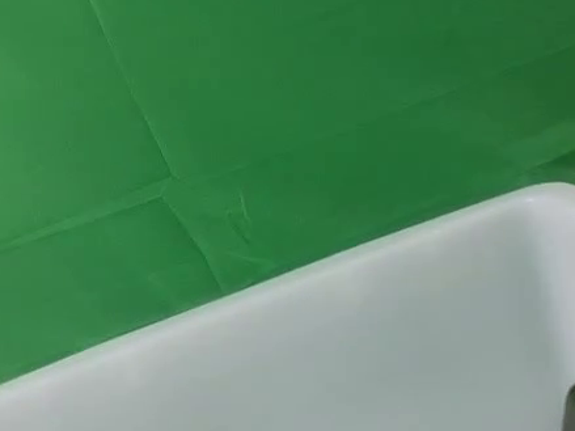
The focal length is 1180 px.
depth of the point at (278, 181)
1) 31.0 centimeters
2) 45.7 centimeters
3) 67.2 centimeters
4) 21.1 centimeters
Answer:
3)
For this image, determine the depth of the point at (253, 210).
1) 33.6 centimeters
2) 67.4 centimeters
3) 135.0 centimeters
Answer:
2)
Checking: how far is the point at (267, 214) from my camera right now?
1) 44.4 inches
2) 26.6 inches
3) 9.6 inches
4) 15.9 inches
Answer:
2)
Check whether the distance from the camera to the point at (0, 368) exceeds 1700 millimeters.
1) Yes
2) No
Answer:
2)
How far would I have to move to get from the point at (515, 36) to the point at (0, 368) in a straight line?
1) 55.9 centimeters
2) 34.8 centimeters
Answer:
2)
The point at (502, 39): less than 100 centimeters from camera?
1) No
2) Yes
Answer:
2)
